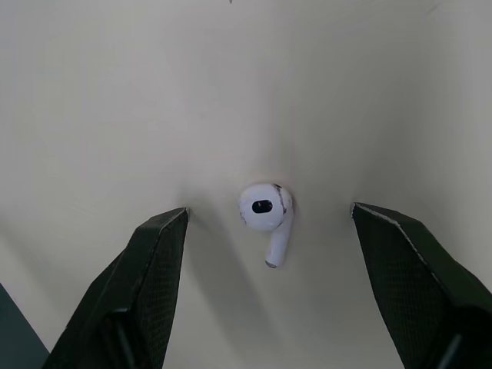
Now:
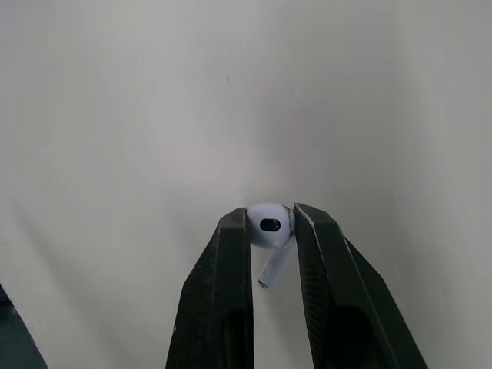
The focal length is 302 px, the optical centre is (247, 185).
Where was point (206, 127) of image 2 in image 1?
[189, 13]
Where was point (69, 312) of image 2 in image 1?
[41, 261]
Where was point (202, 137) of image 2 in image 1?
[185, 30]
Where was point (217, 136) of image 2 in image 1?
[205, 27]
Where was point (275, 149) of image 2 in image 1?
[285, 43]
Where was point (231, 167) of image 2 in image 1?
[225, 72]
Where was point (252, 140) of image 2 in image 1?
[253, 30]
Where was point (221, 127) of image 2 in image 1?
[210, 13]
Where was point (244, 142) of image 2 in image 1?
[243, 34]
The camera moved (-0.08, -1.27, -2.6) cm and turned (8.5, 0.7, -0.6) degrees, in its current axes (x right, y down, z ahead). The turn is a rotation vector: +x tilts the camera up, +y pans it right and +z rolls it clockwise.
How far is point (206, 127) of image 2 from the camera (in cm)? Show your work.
Same point in image 1: (189, 13)
Lens distortion: small
Corrected for the turn = (189, 13) rotated by (-8.5, -0.7, 0.6) degrees = (191, 67)
Shift in y = 67 - 127 = -60 px
Pixels from centre = 67 - 185 = -118 px
Depth = (focal length * move down - pixels from centre * move ahead) / shift = (302 * (-1.27) - (-118) * (-2.6)) / (-60) = (-383.54 - 306.8) / (-60) = -690.34 / (-60) = 11.5 cm
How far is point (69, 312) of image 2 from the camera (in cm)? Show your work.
Same point in image 1: (41, 261)
Lens distortion: small
Corrected for the turn = (41, 261) rotated by (-8.5, -0.7, 0.6) degrees = (24, 309)
Shift in x = 24 - 69 = -45 px
Pixels from centre = 24 - 247 = -223 px
Depth = (focal length * move right - pixels from centre * move ahead) / shift = (302 * (-0.08) - (-223) * (-2.6)) / (-45) = (-24.16 - 579.8) / (-45) = -603.96 / (-45) = 13.4 cm
